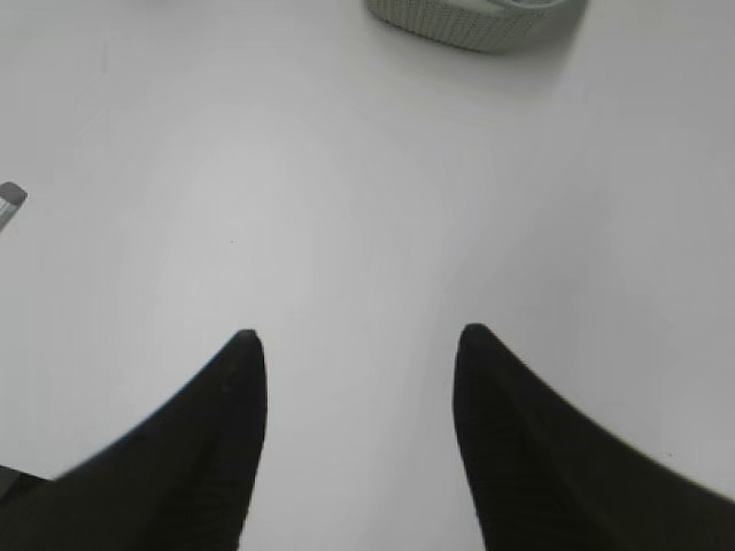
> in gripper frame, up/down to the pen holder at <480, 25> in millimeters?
Jog 57mm up.
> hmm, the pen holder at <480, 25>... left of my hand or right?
I'd say right.
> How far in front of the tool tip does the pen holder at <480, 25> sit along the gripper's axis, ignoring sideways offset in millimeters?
Something like 274mm.
